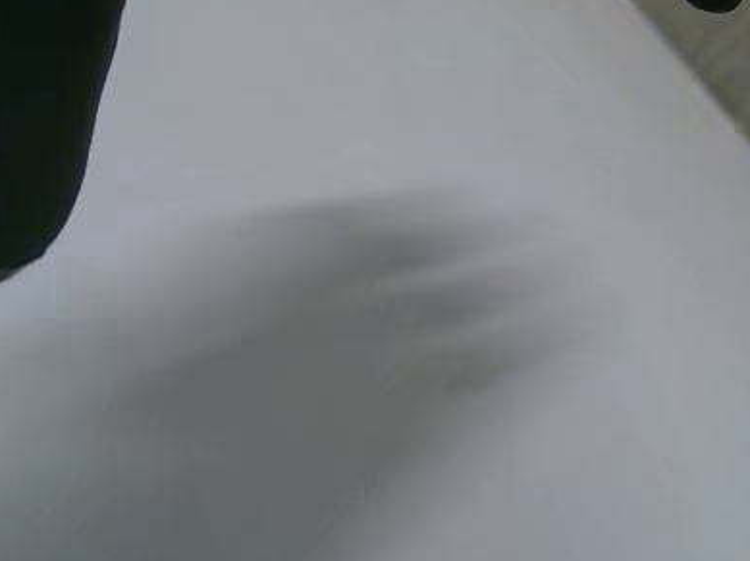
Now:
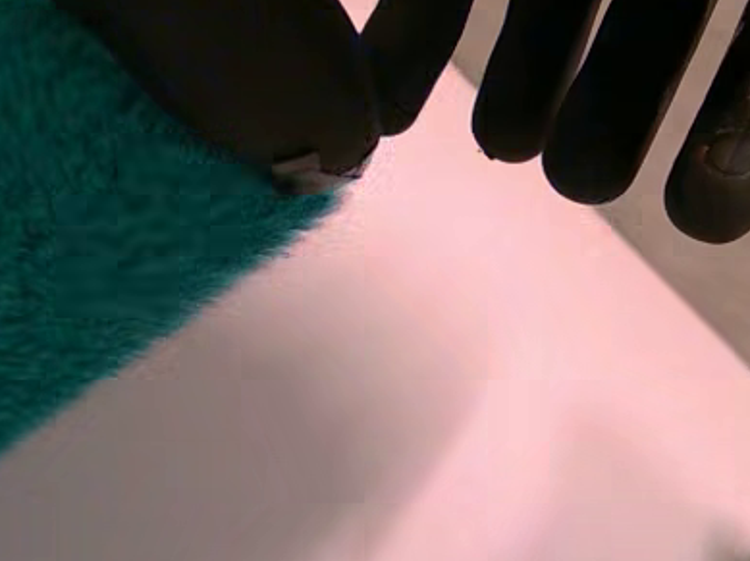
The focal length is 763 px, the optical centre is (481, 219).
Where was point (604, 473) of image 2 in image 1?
out of view
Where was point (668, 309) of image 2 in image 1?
out of view
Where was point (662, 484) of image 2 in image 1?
out of view
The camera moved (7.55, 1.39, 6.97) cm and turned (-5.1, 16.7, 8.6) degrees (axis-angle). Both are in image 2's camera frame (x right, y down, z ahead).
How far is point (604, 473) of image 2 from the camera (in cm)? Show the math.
Same point in image 1: out of view, so can't triangulate
Estimated depth ~ 32.9 cm
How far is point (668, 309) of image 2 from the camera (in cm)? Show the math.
Same point in image 1: out of view, so can't triangulate
Estimated depth ~ 52.5 cm
